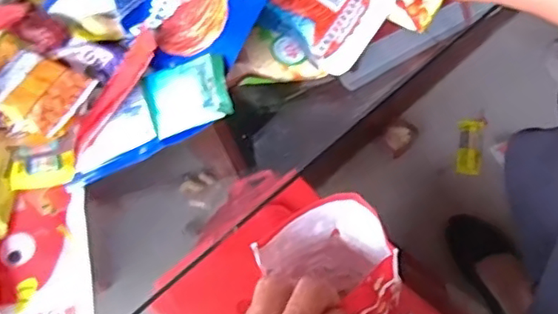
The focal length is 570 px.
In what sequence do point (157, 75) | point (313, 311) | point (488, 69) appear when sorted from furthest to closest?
point (488, 69), point (157, 75), point (313, 311)

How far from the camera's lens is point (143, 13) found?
438mm

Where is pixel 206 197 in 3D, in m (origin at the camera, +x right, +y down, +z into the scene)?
(-0.109, 0.060, 0.936)

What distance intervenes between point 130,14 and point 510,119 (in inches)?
27.70

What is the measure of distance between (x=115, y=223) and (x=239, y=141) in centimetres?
21.6

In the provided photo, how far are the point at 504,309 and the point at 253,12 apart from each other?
0.57 meters

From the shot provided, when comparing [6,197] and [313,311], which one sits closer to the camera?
[313,311]

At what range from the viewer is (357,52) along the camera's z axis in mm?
449

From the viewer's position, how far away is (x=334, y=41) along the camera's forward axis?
1.457ft

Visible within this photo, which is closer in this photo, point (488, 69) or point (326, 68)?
point (326, 68)

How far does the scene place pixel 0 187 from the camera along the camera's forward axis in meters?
0.43

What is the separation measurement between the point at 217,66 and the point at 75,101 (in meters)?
0.10

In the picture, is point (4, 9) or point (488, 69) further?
point (488, 69)

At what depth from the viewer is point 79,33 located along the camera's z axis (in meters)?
0.44

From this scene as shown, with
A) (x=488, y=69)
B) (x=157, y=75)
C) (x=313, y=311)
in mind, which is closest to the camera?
(x=313, y=311)

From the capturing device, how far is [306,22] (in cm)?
44.5

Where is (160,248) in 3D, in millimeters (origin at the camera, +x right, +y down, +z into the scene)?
(-170, 133, 910)

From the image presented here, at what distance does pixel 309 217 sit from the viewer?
45.9cm

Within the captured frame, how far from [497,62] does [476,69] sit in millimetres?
37

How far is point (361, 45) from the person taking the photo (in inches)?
17.77

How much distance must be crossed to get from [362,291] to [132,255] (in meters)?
0.54

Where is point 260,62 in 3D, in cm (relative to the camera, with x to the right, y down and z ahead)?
(-1.3, -7.4, 44.4)

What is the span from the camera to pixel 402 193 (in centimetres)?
92.0
